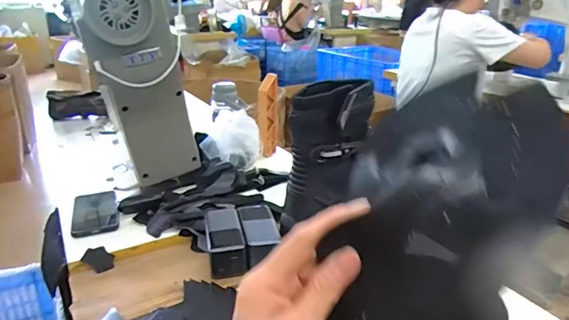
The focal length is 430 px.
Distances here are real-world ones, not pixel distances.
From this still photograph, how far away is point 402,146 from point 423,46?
1605 mm

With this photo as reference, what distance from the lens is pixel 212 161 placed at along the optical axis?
3.164 feet

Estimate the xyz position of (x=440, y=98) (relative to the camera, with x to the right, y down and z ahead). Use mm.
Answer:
(121, -48, 330)

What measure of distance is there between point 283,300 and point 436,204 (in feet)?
0.346

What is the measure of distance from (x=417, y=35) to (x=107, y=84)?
57.00 inches

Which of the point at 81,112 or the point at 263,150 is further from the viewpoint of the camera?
the point at 81,112

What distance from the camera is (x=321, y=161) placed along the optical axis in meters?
0.649

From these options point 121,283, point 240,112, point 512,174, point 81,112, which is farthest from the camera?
point 81,112

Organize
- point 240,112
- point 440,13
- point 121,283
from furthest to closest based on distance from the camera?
point 440,13, point 240,112, point 121,283

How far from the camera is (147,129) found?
86.5cm

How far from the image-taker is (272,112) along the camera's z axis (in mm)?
1074

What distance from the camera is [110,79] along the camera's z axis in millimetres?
771

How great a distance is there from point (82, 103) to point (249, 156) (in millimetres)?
818

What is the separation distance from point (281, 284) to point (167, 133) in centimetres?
69.9

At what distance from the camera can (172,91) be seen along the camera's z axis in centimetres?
84.8

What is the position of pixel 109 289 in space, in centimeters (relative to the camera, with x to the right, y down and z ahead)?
(-25.7, 19.0, 62.5)

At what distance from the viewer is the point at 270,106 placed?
1.065 metres

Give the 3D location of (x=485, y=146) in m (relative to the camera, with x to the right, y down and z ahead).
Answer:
(0.127, -0.008, 0.271)

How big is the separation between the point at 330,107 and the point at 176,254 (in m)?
0.349

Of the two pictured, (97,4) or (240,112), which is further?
(240,112)

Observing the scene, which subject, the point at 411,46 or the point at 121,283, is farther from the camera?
the point at 411,46

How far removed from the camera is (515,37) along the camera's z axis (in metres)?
1.643

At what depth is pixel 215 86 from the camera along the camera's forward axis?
1.110 metres
